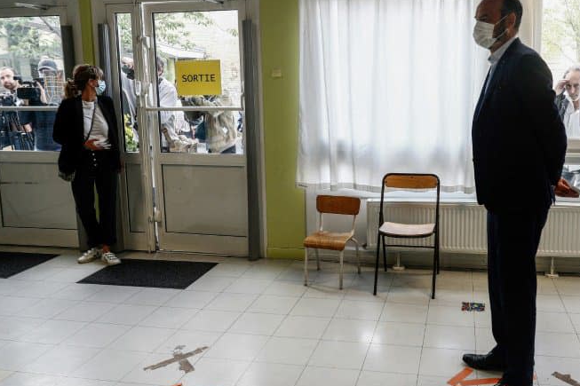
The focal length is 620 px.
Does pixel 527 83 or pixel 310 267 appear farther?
pixel 310 267

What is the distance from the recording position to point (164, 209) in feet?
18.1

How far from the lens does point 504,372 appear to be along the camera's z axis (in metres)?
2.93

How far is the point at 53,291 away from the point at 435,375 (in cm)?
291

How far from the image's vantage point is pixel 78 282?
480 cm

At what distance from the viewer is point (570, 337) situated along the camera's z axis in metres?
3.49

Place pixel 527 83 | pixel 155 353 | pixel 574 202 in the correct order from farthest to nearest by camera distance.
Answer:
1. pixel 574 202
2. pixel 155 353
3. pixel 527 83

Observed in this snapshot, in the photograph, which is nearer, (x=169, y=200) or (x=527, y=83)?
(x=527, y=83)

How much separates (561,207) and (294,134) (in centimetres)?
212

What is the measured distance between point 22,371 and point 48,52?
10.7 feet

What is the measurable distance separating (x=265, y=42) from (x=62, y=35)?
1.81 meters

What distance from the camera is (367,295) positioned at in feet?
14.1

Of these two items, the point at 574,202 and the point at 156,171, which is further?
the point at 156,171

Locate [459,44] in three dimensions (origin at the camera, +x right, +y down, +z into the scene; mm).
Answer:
(1223, -1070, 4414)

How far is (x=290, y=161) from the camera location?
5.08m

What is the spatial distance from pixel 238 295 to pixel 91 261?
5.40ft

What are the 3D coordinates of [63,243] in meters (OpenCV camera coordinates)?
(-2.10, 0.47, 5.81)

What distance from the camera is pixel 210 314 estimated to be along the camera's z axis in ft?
13.2

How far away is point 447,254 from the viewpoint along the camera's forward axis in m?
4.88

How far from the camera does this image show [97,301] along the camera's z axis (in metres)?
4.36

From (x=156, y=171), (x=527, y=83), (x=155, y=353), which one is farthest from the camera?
(x=156, y=171)

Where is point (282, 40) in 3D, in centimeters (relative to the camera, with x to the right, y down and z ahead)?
(-6, -122, 493)

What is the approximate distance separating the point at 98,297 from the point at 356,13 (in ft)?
9.16
